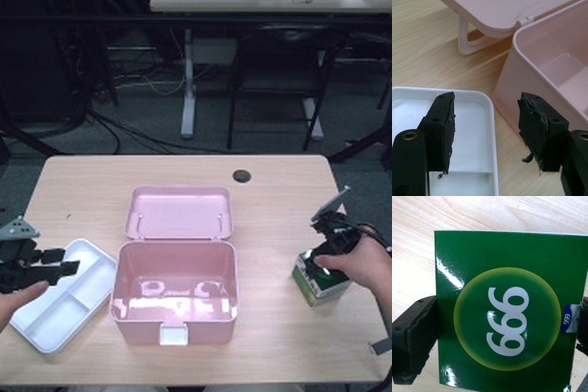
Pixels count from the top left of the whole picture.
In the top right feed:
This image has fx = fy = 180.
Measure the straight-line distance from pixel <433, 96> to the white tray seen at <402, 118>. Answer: 0.054 m
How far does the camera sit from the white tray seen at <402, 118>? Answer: 0.240 m
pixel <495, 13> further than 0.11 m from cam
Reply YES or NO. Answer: YES
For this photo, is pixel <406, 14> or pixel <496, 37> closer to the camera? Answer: pixel <496, 37>
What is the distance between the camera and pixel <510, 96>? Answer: 0.227 m
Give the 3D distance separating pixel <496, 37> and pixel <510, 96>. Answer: 0.075 m
